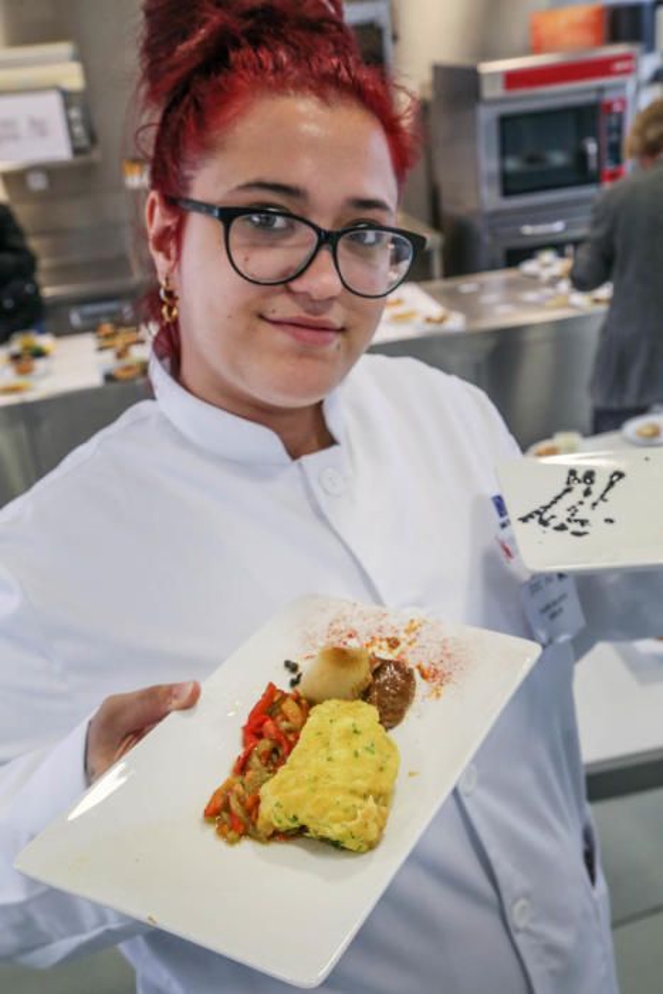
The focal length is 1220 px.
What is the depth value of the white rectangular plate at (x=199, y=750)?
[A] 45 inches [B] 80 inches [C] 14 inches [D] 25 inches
[D]
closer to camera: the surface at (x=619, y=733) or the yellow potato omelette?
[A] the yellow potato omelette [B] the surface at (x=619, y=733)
[A]
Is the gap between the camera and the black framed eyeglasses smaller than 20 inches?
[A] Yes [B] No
[B]
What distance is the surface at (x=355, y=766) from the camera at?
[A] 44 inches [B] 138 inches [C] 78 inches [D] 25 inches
[D]
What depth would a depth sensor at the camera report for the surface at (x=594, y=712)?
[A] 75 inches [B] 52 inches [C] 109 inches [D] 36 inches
[D]
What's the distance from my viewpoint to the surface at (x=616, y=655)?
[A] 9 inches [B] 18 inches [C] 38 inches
[C]
